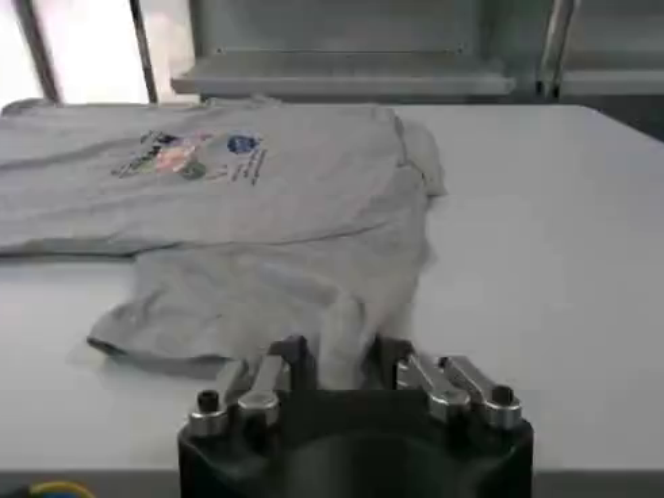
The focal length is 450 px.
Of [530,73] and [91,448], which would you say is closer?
[91,448]

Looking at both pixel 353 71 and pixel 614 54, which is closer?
pixel 353 71

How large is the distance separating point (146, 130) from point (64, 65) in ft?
5.136

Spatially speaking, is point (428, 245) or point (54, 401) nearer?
point (54, 401)

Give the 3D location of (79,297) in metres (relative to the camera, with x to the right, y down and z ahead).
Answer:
(-0.155, 0.030, 0.272)

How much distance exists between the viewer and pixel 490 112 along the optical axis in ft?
2.126

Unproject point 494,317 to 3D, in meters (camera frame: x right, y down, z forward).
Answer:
(0.093, 0.039, 0.257)

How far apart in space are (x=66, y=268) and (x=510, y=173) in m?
0.398

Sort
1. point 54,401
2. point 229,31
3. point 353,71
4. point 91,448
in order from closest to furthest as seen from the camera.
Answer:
point 91,448 < point 54,401 < point 353,71 < point 229,31

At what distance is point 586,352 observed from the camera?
231mm

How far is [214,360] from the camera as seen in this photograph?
22.5 centimetres

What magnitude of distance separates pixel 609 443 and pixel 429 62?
4.375 feet

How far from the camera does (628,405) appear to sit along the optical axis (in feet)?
0.662

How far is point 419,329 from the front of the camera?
248 mm

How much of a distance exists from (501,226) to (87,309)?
0.296 meters

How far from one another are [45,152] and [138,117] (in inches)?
6.12

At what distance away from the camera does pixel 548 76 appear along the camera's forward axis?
1.067 meters

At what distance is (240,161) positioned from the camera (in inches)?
18.54

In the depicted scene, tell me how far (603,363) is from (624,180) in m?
0.283

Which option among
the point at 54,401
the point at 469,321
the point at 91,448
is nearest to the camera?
the point at 91,448

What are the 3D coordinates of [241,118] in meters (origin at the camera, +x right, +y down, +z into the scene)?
(-0.123, -0.176, 0.609)

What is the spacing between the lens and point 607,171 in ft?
1.492

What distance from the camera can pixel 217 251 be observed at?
0.304 meters
